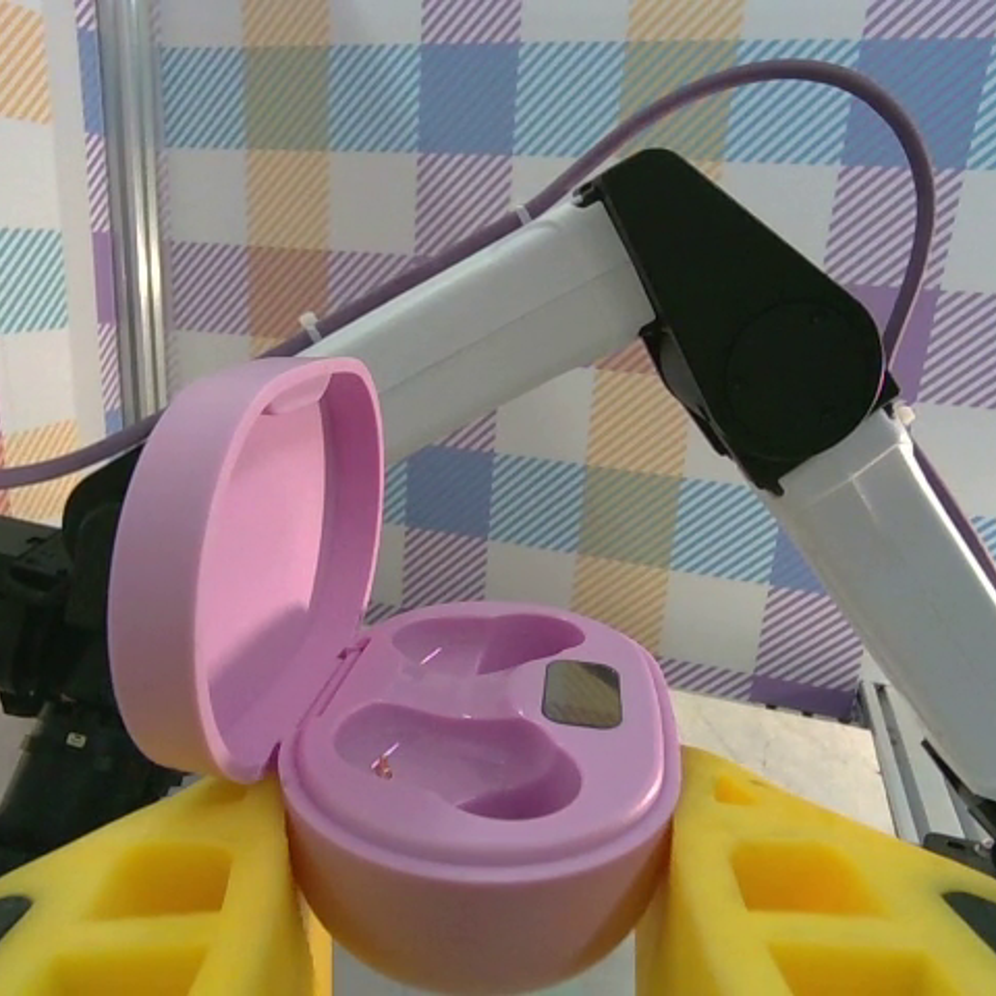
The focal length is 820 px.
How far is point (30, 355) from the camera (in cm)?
73.4
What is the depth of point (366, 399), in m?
0.105
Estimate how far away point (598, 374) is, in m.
0.727
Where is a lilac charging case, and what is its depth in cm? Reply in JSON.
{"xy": [559, 789], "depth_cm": 7.4}
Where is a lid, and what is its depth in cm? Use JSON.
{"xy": [245, 544], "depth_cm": 8.9}
